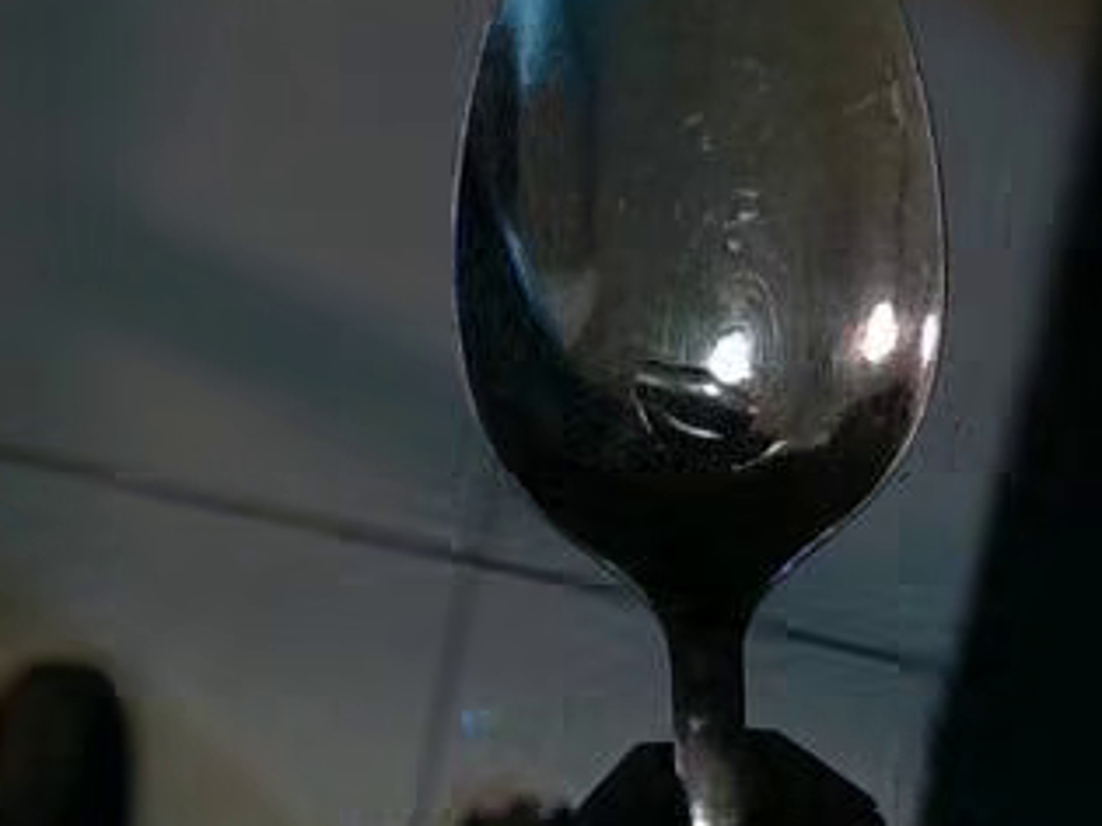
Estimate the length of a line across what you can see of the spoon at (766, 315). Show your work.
Actual span ≈ 3.9 cm
Opposite edges: (456, 315), (942, 315)
Apparent span = 942 − 456 = 486 px
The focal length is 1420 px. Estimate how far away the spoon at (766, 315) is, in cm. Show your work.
Depth = focal length × actual span ÷ apparent span = 1420 × 3.9 ÷ 486 = 11.4 cm
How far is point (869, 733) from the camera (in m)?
0.627
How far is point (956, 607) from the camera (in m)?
0.621
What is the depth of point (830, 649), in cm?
62.6
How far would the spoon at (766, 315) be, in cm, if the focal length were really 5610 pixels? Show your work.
Depth = focal length × actual span ÷ apparent span = 5610 × 3.9 ÷ 486 = 45.0 cm
